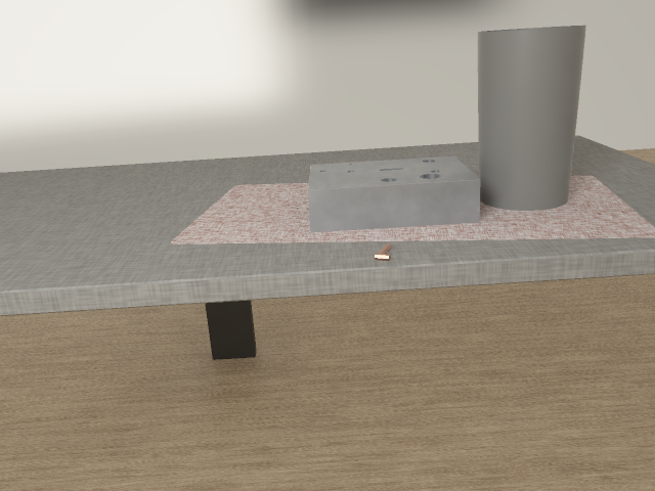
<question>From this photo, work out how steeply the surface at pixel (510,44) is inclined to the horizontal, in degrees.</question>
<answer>89</answer>
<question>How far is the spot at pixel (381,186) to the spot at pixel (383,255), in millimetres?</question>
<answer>127</answer>
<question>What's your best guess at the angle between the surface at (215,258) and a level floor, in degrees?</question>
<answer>0</answer>
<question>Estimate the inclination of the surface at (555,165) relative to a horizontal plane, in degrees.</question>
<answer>88</answer>
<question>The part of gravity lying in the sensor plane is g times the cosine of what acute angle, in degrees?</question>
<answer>19</answer>
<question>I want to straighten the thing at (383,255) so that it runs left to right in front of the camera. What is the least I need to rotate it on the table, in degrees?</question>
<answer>66</answer>
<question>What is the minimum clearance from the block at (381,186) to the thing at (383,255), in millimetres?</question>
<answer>78</answer>
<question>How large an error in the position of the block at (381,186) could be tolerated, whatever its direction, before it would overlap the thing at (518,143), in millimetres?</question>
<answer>23</answer>
